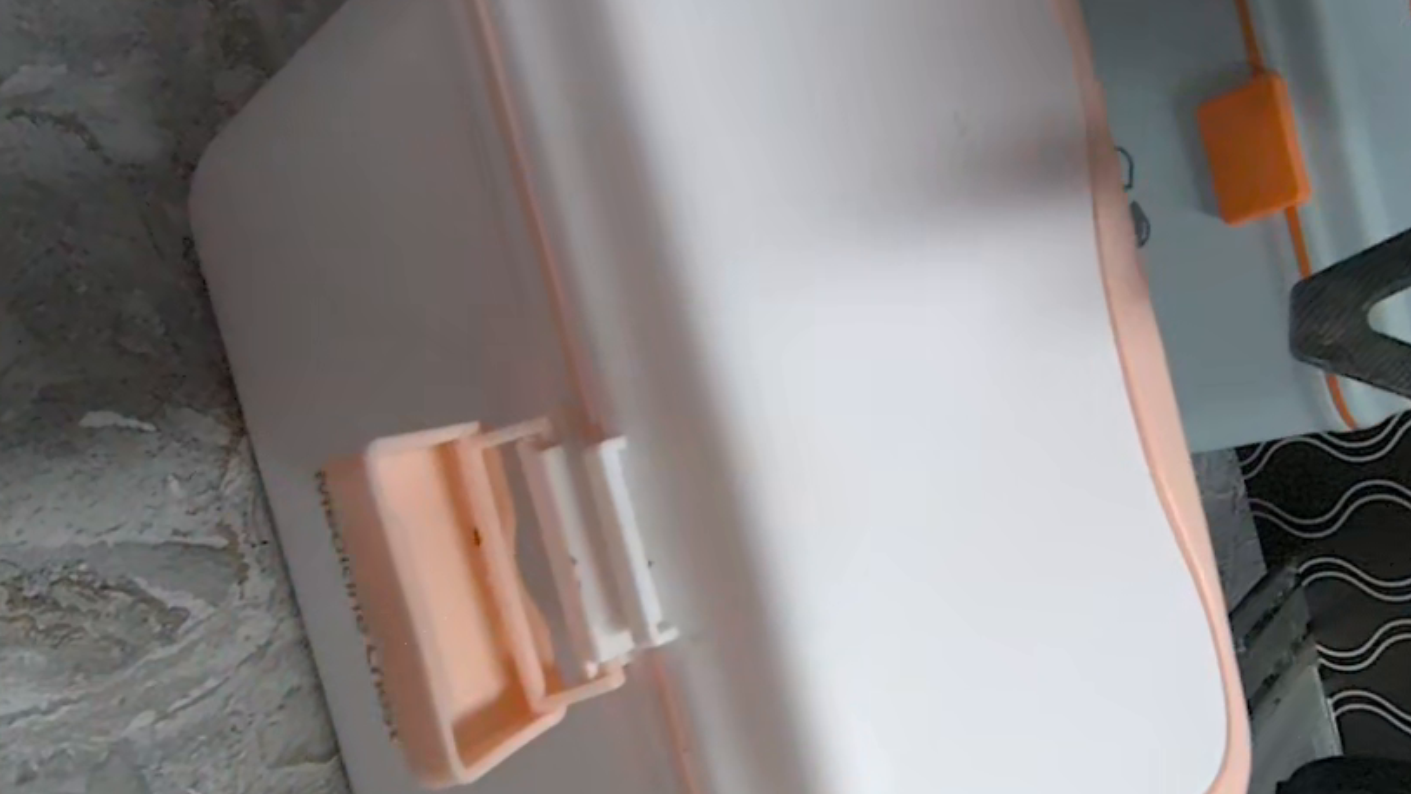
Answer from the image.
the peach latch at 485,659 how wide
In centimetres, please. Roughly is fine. Close to 4 centimetres.
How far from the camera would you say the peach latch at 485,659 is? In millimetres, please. 167 millimetres from the camera.
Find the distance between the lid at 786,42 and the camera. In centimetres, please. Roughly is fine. 19 centimetres from the camera.
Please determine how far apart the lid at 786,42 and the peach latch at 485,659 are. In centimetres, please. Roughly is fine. Roughly 10 centimetres.
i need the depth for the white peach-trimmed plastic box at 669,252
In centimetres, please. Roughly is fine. Close to 17 centimetres.
